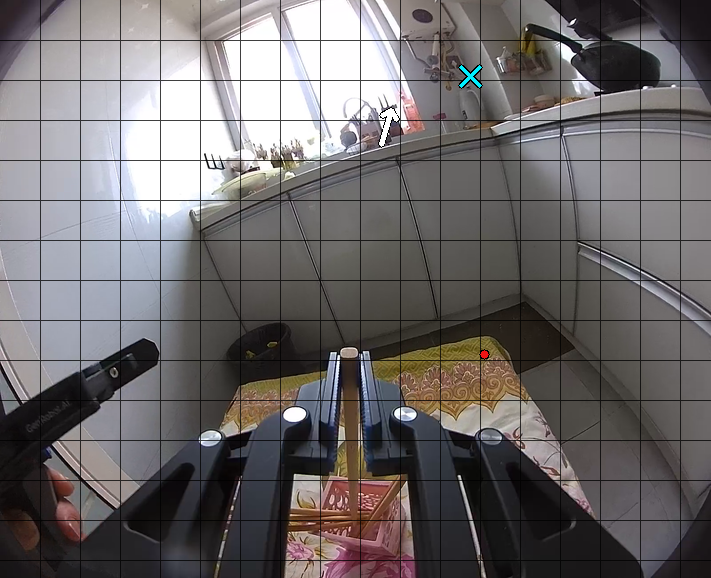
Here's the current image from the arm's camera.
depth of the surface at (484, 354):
49cm
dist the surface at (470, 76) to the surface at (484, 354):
153cm
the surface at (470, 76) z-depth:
107cm
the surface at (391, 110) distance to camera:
124cm
